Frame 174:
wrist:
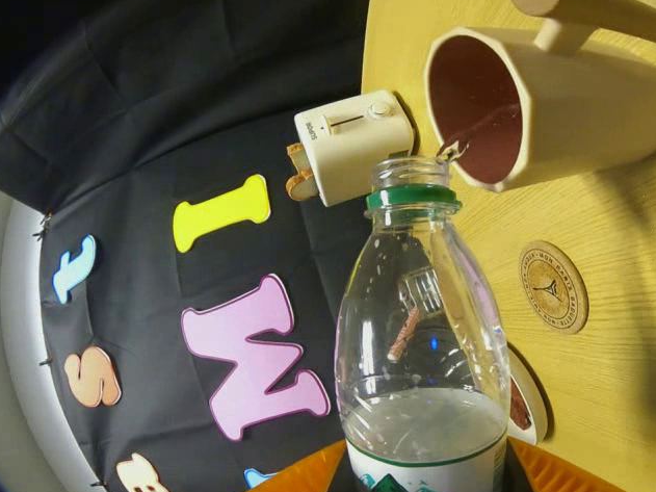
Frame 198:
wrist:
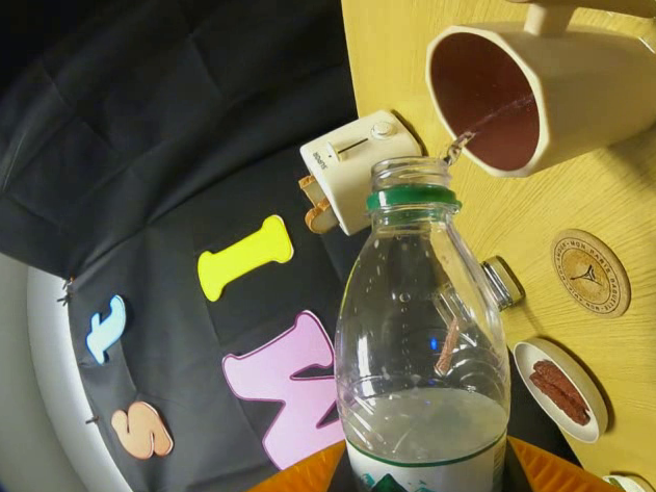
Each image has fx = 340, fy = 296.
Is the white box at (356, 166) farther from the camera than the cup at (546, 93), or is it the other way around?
The white box.
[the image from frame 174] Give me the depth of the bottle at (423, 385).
88 millimeters.
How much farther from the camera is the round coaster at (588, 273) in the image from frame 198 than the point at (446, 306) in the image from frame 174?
129 millimeters.
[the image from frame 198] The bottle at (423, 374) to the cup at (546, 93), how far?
101 millimeters.
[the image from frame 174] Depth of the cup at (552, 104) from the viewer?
71 millimeters.
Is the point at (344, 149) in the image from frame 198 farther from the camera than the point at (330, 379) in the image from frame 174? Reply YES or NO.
NO.
